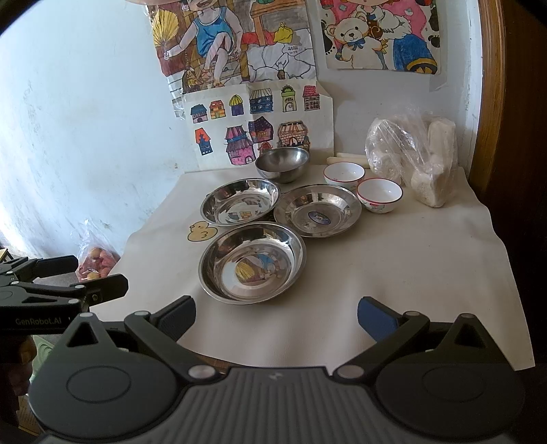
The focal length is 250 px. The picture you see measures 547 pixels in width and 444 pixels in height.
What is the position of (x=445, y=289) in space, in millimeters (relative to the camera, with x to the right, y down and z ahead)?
(247, 76, 301)

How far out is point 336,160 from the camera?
1.911 ft

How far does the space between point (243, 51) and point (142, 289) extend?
0.54 m

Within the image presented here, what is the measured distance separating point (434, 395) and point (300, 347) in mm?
271

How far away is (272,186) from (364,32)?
403mm

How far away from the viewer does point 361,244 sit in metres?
0.40

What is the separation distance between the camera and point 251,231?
43.7cm

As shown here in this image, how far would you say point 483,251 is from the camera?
323 millimetres

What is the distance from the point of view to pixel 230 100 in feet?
1.81

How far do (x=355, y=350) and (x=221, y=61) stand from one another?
624 mm

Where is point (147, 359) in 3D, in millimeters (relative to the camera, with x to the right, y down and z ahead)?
(-33, 32, 56)

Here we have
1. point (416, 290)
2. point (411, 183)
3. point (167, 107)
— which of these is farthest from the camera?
point (167, 107)

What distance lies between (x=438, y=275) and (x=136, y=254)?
55.9 cm

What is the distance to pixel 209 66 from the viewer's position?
0.50 meters

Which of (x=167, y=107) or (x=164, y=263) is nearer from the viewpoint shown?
(x=164, y=263)

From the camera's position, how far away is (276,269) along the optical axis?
15.25 inches

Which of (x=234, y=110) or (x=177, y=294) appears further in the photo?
(x=234, y=110)

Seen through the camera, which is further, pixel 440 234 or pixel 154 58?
pixel 154 58

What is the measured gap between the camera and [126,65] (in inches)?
19.75

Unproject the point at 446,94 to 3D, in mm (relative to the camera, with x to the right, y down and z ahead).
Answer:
(394, -325, 414)

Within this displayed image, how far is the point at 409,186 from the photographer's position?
45.3 cm

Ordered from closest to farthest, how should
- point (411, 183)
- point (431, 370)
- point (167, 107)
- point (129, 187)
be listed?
point (431, 370) < point (411, 183) < point (167, 107) < point (129, 187)

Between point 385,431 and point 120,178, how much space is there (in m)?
1.00
